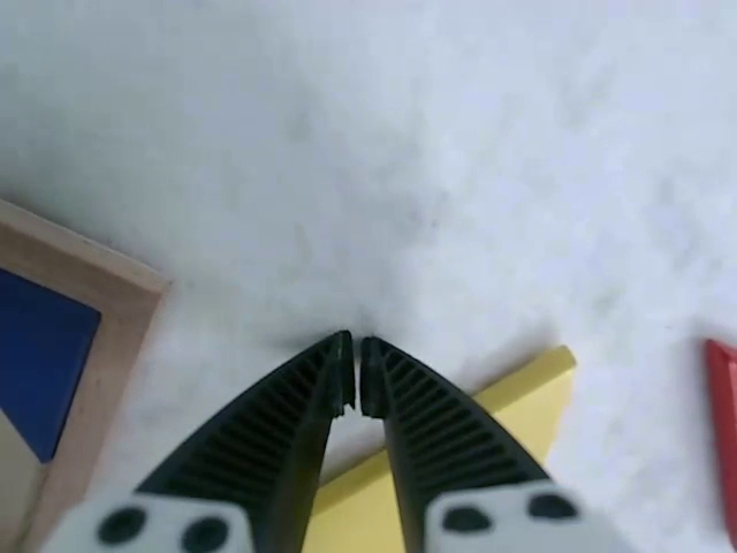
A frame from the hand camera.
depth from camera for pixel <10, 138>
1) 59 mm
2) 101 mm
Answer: 2
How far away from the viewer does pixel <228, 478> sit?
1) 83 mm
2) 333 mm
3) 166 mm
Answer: 1
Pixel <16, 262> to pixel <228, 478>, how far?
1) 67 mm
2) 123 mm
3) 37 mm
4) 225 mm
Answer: 1
